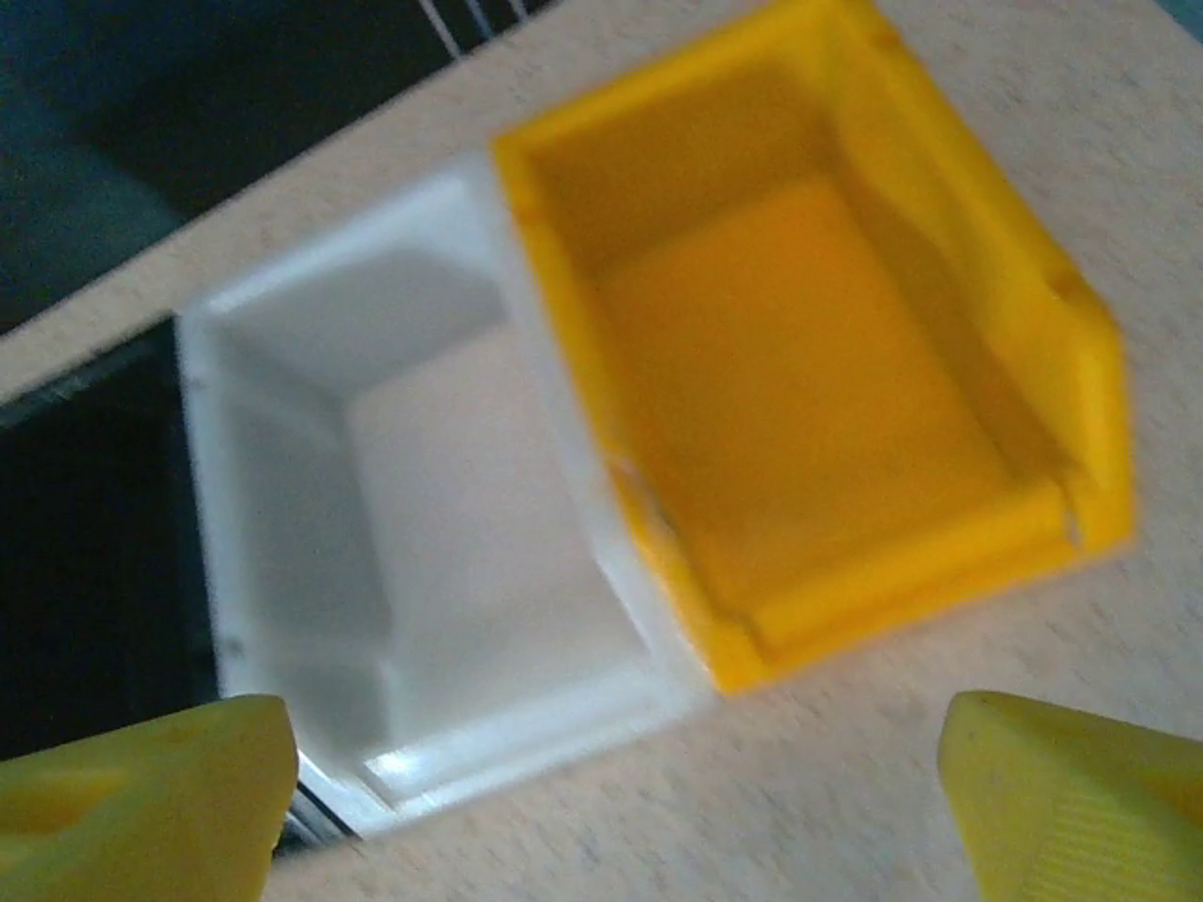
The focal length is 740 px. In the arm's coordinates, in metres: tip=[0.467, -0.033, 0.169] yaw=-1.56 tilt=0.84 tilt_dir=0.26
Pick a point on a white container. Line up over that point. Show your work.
White container: pixel (427, 574)
Where the gripper would land: (745, 728)
Offset right in the picture ≈ -0.115 m
Offset up in the picture ≈ 0.056 m
Picture right, in the arm's axes = (cos(yaw), sin(yaw)) = (cos(-1.56), sin(-1.56)) = (0.011, -1.000)
Picture up, in the arm's axes = (-sin(yaw), cos(yaw)) = (1.000, 0.011)
Move = offset right · picture right + offset up · picture up = -0.115 · (0.011, -1.000) + 0.056 · (1.000, 0.011) = (0.055, 0.116) m
New position = tip + move = (0.467, -0.033) + (0.055, 0.116) = (0.522, 0.083) m
Distance to move = √(0.055² + 0.116²) = 0.128 m
Already lined up (within 0.02 m)? 0.128 ≥ 0.02, so no
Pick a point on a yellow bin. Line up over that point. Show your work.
Yellow bin: pixel (846, 367)
Where the gripper would land: (745, 728)
Offset right in the picture ≈ 0.044 m
Offset up in the picture ≈ 0.119 m
Picture right, in the arm's axes = (cos(yaw), sin(yaw)) = (cos(-1.56), sin(-1.56)) = (0.011, -1.000)
Picture up, in the arm's axes = (-sin(yaw), cos(yaw)) = (1.000, 0.011)
Move = offset right · picture right + offset up · picture up = 0.044 · (0.011, -1.000) + 0.119 · (1.000, 0.011) = (0.119, -0.043) m
New position = tip + move = (0.467, -0.033) + (0.119, -0.043) = (0.586, -0.076) m
Distance to move = √(0.119² + (-0.043)²) = 0.127 m
Already lined up (within 0.02 m)? 0.127 ≥ 0.02, so no
